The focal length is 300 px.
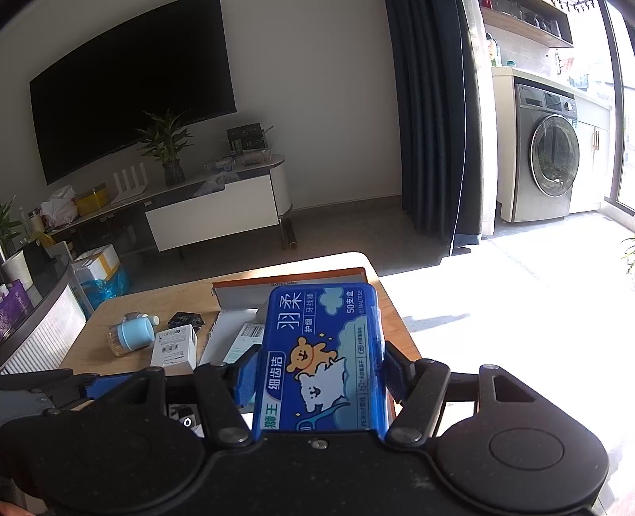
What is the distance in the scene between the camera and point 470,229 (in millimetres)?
1186

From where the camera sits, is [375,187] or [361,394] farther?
[375,187]

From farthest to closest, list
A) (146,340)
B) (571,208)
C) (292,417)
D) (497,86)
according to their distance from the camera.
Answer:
(571,208)
(497,86)
(146,340)
(292,417)

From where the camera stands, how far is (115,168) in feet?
4.42

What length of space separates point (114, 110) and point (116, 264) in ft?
2.85

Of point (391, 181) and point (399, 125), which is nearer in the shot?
point (399, 125)

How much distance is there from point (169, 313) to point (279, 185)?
38.13 inches

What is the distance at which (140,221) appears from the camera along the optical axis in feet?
4.81

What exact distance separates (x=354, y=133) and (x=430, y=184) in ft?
1.78

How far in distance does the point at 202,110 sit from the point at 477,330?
1582mm

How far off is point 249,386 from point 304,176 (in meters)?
1.63

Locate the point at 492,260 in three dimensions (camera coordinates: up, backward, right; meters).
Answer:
(0.081, -1.144, 0.752)

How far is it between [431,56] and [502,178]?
0.81m

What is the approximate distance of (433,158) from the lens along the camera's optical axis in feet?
3.87

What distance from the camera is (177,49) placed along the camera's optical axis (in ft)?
3.46

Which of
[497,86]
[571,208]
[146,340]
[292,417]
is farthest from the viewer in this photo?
[571,208]

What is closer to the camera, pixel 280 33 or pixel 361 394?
pixel 361 394

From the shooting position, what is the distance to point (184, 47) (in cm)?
105.7

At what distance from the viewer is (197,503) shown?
0.116 feet

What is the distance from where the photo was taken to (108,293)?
1143mm

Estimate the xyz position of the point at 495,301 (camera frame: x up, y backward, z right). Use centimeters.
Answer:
(-7.9, -92.8, 62.7)

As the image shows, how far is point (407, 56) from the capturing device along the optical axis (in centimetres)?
108.4

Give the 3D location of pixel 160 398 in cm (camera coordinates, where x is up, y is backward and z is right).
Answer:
(-3.3, -6.8, -4.4)
